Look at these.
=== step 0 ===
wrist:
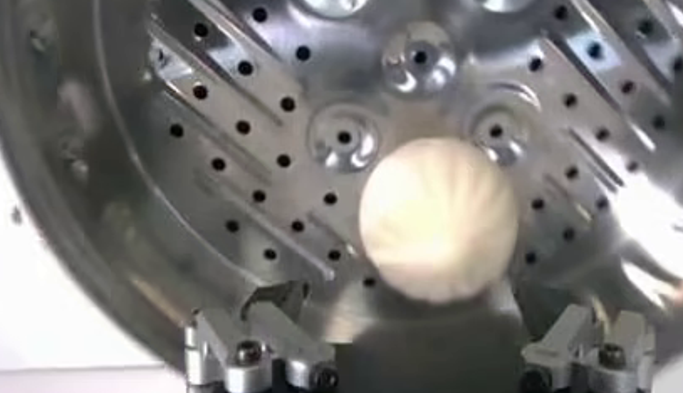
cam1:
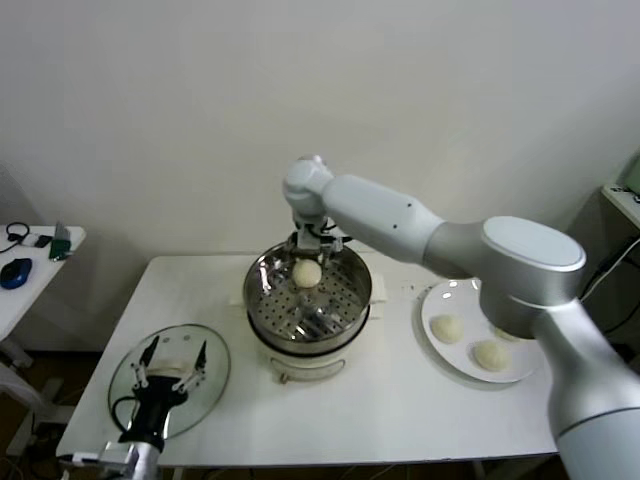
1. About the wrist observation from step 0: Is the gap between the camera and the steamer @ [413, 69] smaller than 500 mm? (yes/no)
yes
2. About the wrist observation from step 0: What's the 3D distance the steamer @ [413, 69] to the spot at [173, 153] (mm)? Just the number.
122
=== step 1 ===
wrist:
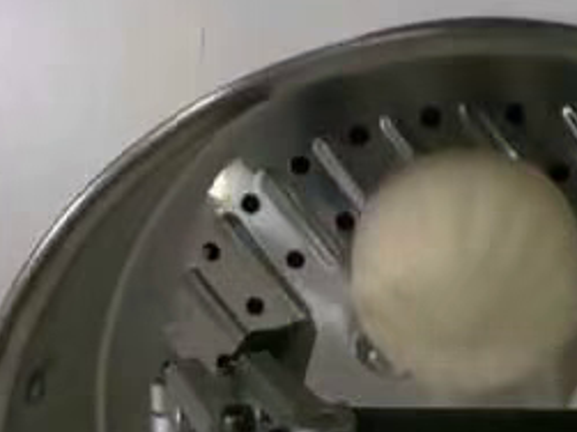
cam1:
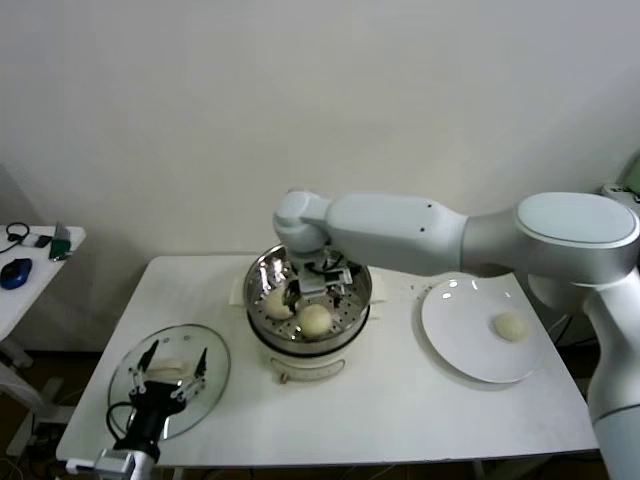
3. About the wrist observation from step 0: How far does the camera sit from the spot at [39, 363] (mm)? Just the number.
522
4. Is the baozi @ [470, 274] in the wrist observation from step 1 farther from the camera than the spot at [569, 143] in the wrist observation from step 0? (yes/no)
no
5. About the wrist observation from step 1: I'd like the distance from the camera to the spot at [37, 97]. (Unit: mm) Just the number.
437
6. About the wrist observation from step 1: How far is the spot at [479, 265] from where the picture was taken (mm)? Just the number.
213
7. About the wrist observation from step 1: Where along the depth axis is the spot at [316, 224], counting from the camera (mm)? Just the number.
268
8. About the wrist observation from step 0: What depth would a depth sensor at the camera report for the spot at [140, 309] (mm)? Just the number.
225
